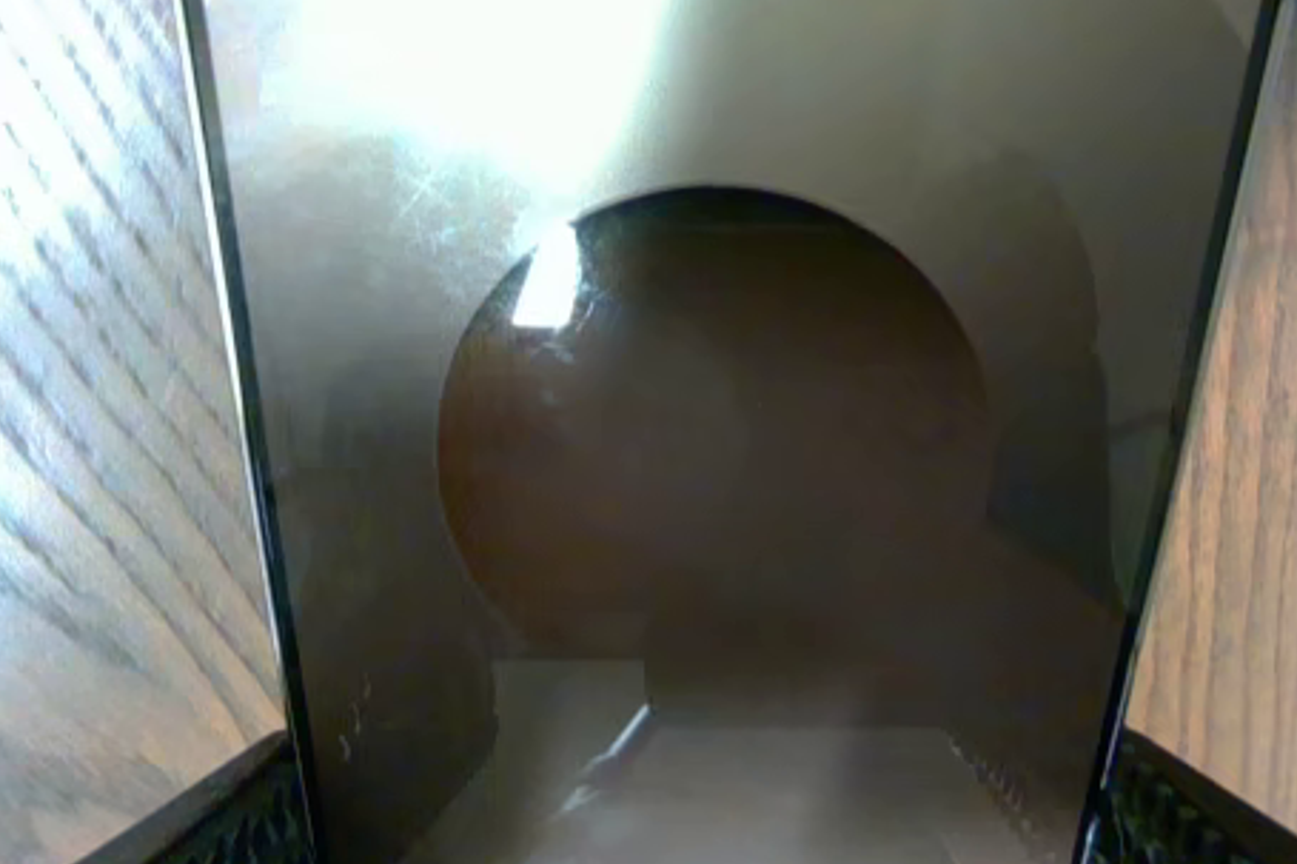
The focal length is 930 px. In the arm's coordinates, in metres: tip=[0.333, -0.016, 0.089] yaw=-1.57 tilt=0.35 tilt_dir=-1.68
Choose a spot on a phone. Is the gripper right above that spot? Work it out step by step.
Phone: at (722, 226)
Spot straight below the gripper: (712, 786)
Gap right in the picture: about 0.004 m
Gap up in the picture: about 0.055 m
Picture right, in the arm's axes = (cos(yaw), sin(yaw)) = (cos(-1.57), sin(-1.57)) = (0.001, -1.000)
Picture up, in the arm's axes = (-sin(yaw), cos(yaw)) = (1.000, 0.001)
Move = gap right * picture right + gap up * picture up = 0.004 * (0.001, -1.000) + 0.055 * (1.000, 0.001) = (0.055, -0.004) m
Target = tip + move = (0.333, -0.016) + (0.055, -0.004) = (0.388, -0.020) m
Distance to move = sqrt(0.055^2 + (-0.004)^2) = 0.055 m
Lined up (within 0.02 m)? 0.055 >= 0.02, so no
